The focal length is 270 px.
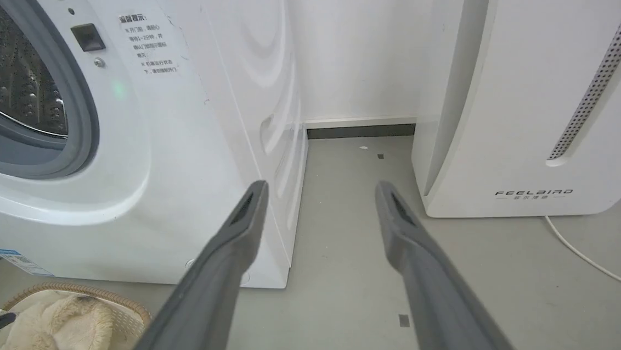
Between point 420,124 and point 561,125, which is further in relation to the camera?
point 420,124

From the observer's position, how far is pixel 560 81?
0.344 metres

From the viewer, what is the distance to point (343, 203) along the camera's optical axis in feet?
2.256

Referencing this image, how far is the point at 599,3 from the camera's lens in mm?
276

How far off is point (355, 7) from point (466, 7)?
340mm

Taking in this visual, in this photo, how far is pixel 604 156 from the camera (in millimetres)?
422

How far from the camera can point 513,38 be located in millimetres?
317

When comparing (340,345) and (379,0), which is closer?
(340,345)

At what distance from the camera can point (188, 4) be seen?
0.700 ft

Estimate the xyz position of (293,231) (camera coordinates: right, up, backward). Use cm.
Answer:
(-3.7, -12.3, -59.0)

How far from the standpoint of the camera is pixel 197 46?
0.752 ft

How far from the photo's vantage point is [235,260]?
7.8 centimetres

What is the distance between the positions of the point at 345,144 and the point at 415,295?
0.800m

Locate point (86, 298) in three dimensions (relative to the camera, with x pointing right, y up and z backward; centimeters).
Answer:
(-34.3, -18.9, -40.8)

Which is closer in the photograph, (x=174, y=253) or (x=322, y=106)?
(x=174, y=253)

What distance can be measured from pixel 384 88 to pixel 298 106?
0.248 meters

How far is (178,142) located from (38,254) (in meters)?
0.498
